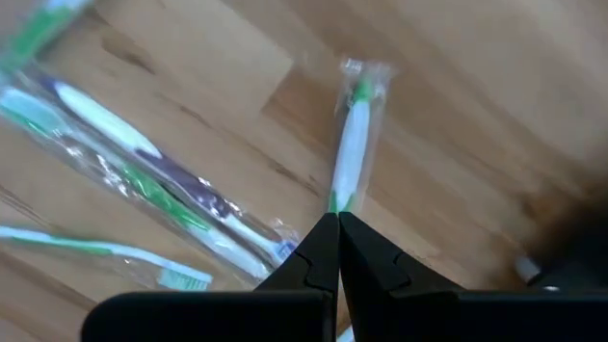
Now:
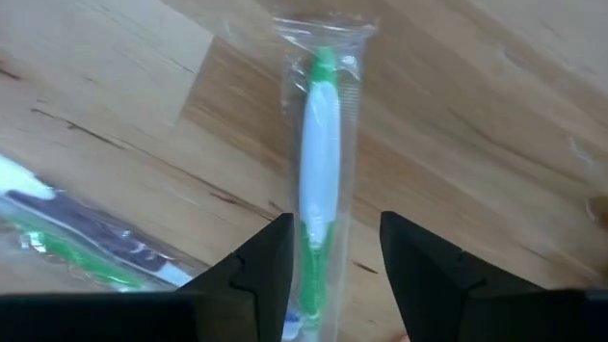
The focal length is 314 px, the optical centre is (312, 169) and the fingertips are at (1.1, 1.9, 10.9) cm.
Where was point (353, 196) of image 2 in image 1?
[369, 178]
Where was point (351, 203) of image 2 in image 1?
[367, 183]
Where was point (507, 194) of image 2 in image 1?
[467, 186]
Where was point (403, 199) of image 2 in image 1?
[401, 183]
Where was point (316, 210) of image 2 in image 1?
[343, 186]
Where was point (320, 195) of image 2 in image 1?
[348, 176]
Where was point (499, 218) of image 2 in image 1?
[461, 202]
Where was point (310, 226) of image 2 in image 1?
[339, 194]
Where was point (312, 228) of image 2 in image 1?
[340, 196]
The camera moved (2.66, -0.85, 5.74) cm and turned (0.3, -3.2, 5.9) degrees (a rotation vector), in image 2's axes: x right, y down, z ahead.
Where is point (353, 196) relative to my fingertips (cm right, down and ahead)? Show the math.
Same point in image 1: (369, 178)
Lens distortion: small
Without the rotation = (369, 178) rotated by (-0.3, 3.2, -5.9) degrees = (388, 173)
Parallax in x = 388 - 353 = 35 px
Pixels from centre = 388 - 312 = 76 px
Depth = (focal length * move right - pixels from centre * move ahead) / parallax = (314 * 2.66 - 76 * 5.74) / 35 = (835.24 - 436.24) / 35 = 399 / 35 = 11.4 cm
Right of the camera = (x - centre x) * depth / focal length = (353 - 312) * 11.4 / 314 = 1.5 cm
Down from the camera = (y - centre y) * depth / focal length = (196 - 169) * 11.4 / 314 = 1.0 cm
Offset = (right, down, depth) - fingertips = (1.5, 1.0, 11.4) - (1.1, 1.9, 10.9) = (0.4, -0.9, 0.5) cm
Between the fingers? maybe
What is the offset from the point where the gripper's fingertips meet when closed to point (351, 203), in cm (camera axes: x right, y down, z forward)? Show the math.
Same point in image 1: (367, 183)
Lens distortion: small
Without the rotation = (367, 183) rotated by (-0.3, 3.2, -5.9) degrees = (387, 178)
Parallax in x = 387 - 351 = 36 px
Pixels from centre = 387 - 312 = 75 px
Depth = (focal length * move right - pixels from centre * move ahead) / parallax = (314 * 2.66 - 75 * 5.74) / 36 = (835.24 - 430.5) / 36 = 404.74 / 36 = 11.2 cm
Right of the camera = (x - centre x) * depth / focal length = (351 - 312) * 11.2 / 314 = 1.4 cm
Down from the camera = (y - centre y) * depth / focal length = (203 - 169) * 11.2 / 314 = 1.2 cm
Offset = (right, down, depth) - fingertips = (1.4, 1.2, 11.2) - (1.1, 1.9, 10.9) = (0.3, -0.7, 0.3) cm
Between the fingers? yes
